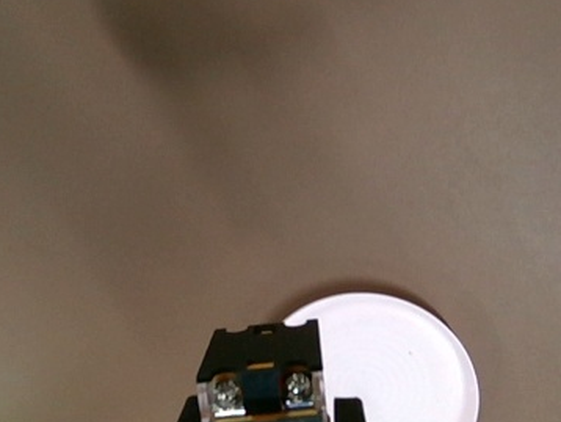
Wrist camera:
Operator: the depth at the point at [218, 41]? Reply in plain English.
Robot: The distance from the camera to the point at [218, 41] is 46.2 cm.
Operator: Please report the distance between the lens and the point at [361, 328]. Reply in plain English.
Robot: The camera is separated from the point at [361, 328] by 49.1 cm.
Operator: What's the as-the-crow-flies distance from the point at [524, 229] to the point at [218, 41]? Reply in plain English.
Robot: Straight-line distance, the point at [524, 229] to the point at [218, 41]: 27.5 cm.
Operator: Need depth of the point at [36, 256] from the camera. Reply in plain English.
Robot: The image puts the point at [36, 256] at a depth of 52.5 cm.
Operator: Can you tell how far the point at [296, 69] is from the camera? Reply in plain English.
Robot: The point at [296, 69] lies at roughly 45.9 cm from the camera.
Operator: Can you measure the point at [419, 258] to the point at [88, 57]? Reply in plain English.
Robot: Between the point at [419, 258] and the point at [88, 57], the distance is 30.3 cm.
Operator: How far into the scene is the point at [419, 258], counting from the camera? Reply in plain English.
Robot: The distance between the lens and the point at [419, 258] is 47.6 cm.
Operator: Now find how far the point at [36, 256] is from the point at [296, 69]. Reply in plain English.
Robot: The 3D distance between the point at [296, 69] and the point at [36, 256] comes to 27.1 cm.
